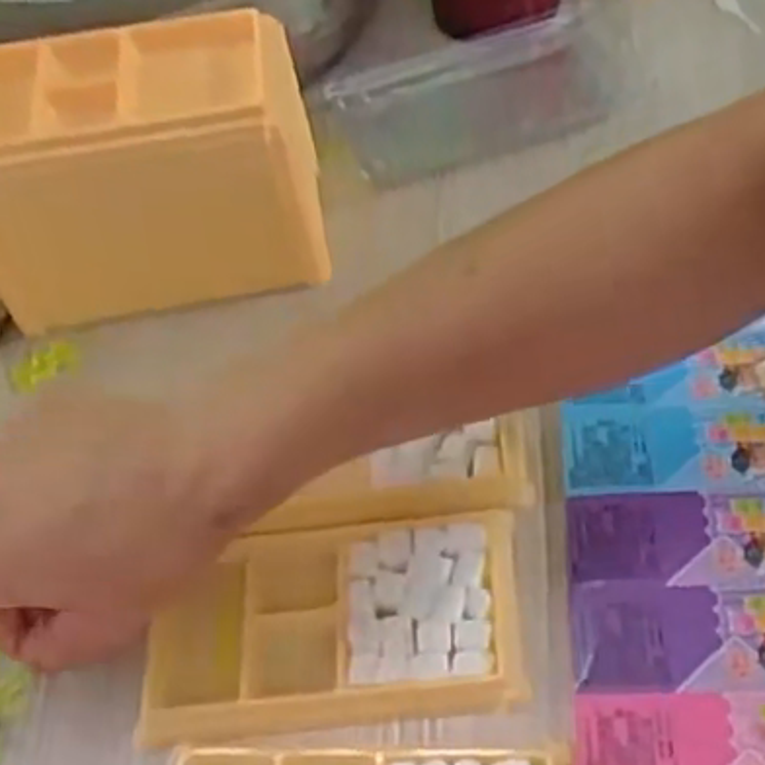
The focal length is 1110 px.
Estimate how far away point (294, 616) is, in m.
0.394
